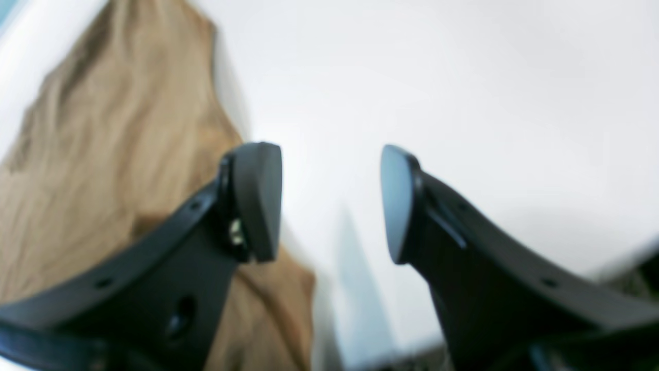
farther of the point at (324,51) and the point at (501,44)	point at (324,51)
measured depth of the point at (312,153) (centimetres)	20.5
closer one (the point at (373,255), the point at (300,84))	point at (373,255)
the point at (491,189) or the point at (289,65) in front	point at (491,189)
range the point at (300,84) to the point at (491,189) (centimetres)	15.1
